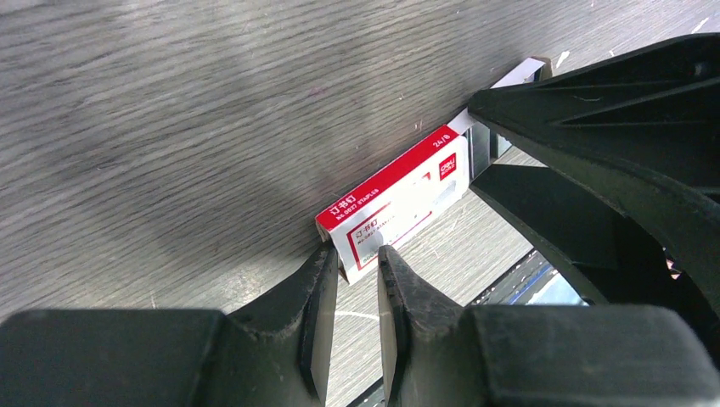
Work out whether point 396,112 or point 143,373 is the more distant one.
point 396,112
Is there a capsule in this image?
no
Point to the small red-and-white staple box, then give the depth in inches.
397,198, 5.6 inches
